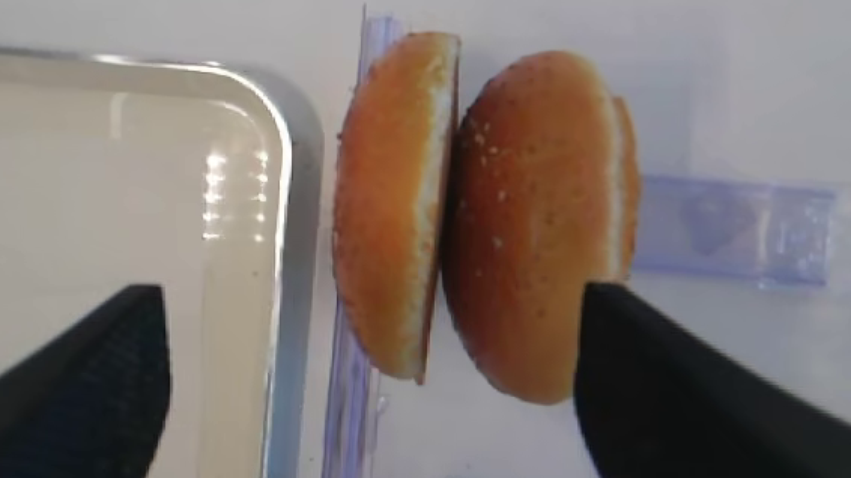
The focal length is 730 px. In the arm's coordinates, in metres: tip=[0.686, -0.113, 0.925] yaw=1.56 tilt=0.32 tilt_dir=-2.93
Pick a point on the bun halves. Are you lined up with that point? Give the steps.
Bun halves: pixel (496, 218)
Where the gripper would land: (383, 279)
Offset right in the picture ≈ 0.026 m
Offset up in the picture ≈ 0.013 m
Picture right, in the arm's axes = (cos(yaw), sin(yaw)) = (cos(1.56), sin(1.56)) = (0.011, 1.000)
Picture up, in the arm's axes = (-sin(yaw), cos(yaw)) = (-1.000, 0.011)
Move = offset right * picture right + offset up * picture up = 0.026 * (0.011, 1.000) + 0.013 * (-1.000, 0.011) = (-0.013, 0.026) m
Goal = tip + move = (0.686, -0.113) + (-0.013, 0.026) = (0.673, -0.087) m
Length of the move = sqrt((-0.013)^2 + 0.026^2) = 0.029 m
Lined up (within 0.02 m)? 0.029 >= 0.02, so no
